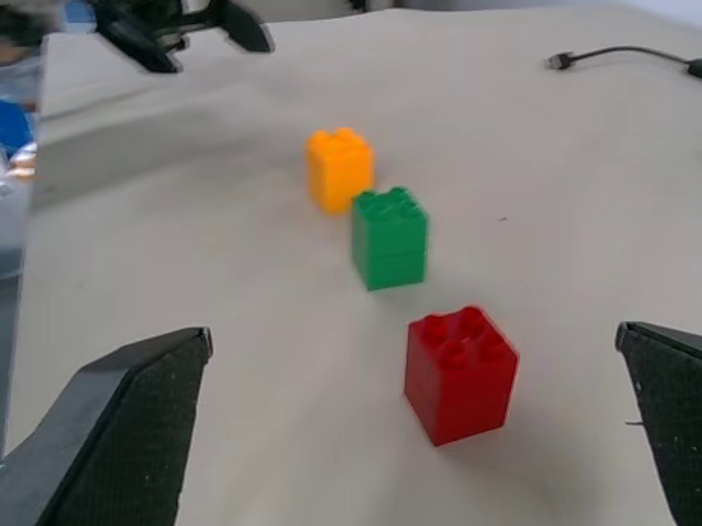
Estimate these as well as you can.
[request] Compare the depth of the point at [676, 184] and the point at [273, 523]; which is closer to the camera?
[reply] The point at [273, 523].
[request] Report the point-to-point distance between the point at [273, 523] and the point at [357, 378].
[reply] About 7 cm.
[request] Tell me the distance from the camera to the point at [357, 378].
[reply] About 25 cm.
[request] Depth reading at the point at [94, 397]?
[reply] About 7 cm.
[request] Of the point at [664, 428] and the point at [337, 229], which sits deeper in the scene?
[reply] The point at [337, 229].
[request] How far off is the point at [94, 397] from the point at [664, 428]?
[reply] About 8 cm.
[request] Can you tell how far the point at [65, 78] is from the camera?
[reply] About 56 cm.
